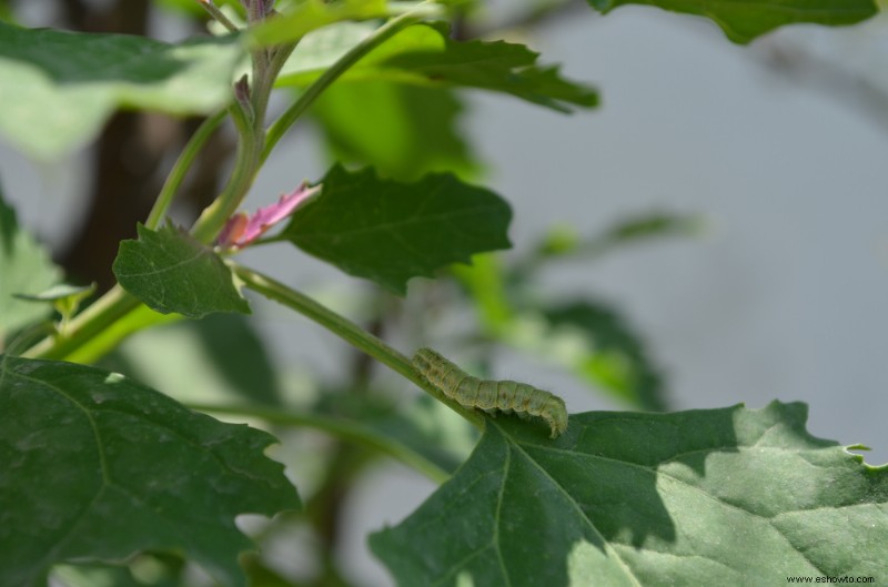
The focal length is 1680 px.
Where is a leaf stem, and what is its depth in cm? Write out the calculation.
Position in the image: (334, 431)
Endpoints: (188, 404), (450, 475)
Apparent size = sqrt((450 - 188)^2 + (475 - 404)^2) = 271 px
Physical size ≈ 5.7 cm
Depth = focal length * physical size / apparent size = 1680 * 5.7 / 271 = 35.3 cm
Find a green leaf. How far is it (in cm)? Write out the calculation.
Position in the image: (444, 67)
Endpoints: (295, 51), (593, 89)
Apparent size = sqrt((593 - 295)^2 + (89 - 51)^2) = 300 px
Physical size ≈ 5.3 cm
Depth = focal length * physical size / apparent size = 1680 * 5.3 / 300 = 29.7 cm
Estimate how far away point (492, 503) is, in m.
0.263
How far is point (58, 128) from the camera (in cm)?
21.1
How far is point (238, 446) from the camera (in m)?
0.257
